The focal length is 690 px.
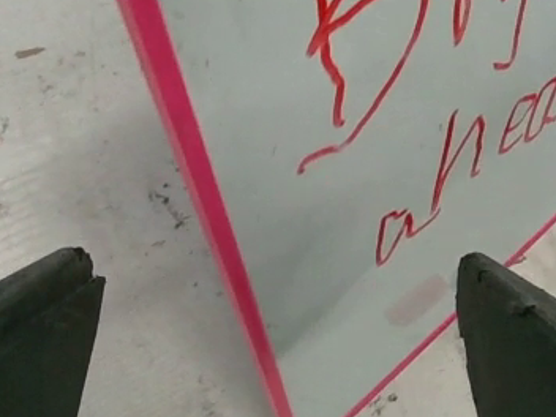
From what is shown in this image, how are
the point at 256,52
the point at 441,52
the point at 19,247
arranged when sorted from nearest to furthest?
the point at 256,52 → the point at 441,52 → the point at 19,247

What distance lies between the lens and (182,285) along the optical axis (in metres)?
0.313

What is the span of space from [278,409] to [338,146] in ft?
0.383

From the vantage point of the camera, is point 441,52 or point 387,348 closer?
point 441,52

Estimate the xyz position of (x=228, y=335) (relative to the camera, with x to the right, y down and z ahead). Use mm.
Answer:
(-23, 58, 318)

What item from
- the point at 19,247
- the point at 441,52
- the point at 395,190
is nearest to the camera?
the point at 441,52

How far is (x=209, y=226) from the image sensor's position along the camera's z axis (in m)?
0.161

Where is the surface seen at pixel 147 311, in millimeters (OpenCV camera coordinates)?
(-58, 46, 307)

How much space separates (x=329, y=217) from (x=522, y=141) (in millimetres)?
108

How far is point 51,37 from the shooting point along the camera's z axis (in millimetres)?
306

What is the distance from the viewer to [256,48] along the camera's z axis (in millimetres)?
138

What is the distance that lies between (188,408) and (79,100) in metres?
0.146

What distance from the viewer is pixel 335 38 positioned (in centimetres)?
15.4

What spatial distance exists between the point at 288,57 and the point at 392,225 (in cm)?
9.7

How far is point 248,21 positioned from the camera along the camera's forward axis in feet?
0.435

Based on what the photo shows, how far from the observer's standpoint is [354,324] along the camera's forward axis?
25.4 centimetres

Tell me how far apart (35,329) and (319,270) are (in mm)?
110

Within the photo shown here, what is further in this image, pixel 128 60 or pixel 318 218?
pixel 128 60

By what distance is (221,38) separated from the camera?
0.428ft

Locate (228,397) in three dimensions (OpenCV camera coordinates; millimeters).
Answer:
(-22, 86, 315)

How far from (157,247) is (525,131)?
0.165 metres

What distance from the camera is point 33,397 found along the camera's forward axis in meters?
0.117

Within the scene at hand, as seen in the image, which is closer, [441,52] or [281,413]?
[441,52]
